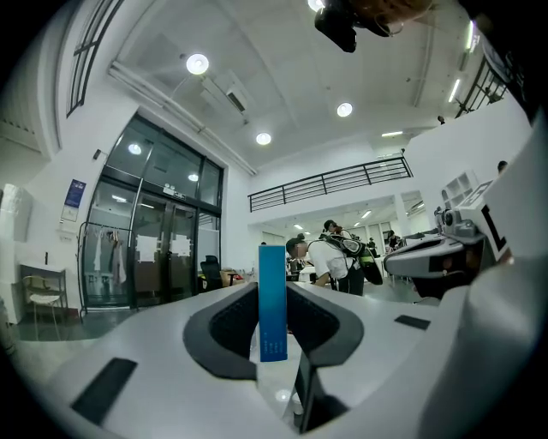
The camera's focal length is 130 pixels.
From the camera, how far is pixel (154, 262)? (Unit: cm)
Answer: Approximately 213.8 cm.
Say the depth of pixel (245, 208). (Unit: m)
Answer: Approximately 5.039 m.
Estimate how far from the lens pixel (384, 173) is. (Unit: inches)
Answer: Approximately 132.9 in.
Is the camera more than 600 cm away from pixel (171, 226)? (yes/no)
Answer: No.
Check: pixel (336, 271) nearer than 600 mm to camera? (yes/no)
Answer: No.
